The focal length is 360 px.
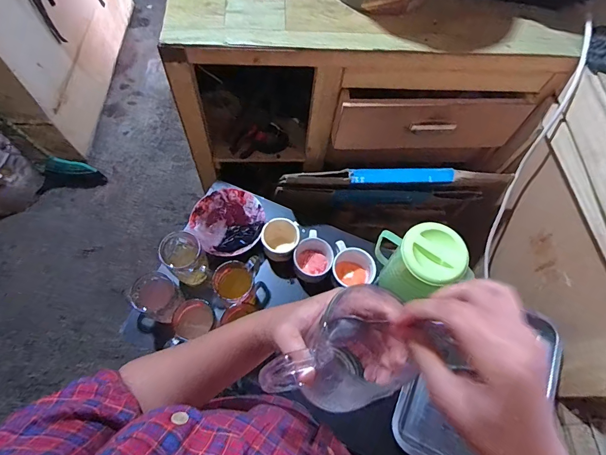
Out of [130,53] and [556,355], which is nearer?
[556,355]

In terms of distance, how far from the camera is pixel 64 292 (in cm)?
154.7

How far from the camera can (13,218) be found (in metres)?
1.688

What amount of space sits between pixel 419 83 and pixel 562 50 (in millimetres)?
268

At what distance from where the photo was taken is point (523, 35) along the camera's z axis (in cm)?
71.0

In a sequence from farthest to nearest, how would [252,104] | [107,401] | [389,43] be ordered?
[252,104] → [389,43] → [107,401]

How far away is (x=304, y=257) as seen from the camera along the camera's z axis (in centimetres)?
78.2

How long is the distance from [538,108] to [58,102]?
1799 mm

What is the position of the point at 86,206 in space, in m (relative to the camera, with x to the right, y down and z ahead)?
(-1.024, -0.098, 1.704)

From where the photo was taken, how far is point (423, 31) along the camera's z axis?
689 mm

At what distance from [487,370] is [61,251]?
1.840 metres

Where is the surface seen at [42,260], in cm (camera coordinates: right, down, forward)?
(-115.1, 14.5, 159.2)

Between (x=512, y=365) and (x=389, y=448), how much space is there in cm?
55.1

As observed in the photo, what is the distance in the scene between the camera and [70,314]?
1.530 m

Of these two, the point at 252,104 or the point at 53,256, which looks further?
the point at 53,256

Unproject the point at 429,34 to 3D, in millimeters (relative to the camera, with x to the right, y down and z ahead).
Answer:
(239, -364, 689)

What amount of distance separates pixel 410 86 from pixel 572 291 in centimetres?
53.2

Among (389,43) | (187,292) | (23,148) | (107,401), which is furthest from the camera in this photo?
(23,148)

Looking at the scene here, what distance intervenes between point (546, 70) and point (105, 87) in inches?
78.81

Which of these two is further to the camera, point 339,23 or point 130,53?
point 130,53

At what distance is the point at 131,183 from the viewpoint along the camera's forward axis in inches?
67.98

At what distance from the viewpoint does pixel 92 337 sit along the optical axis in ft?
4.933

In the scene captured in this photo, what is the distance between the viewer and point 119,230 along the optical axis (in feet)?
5.393
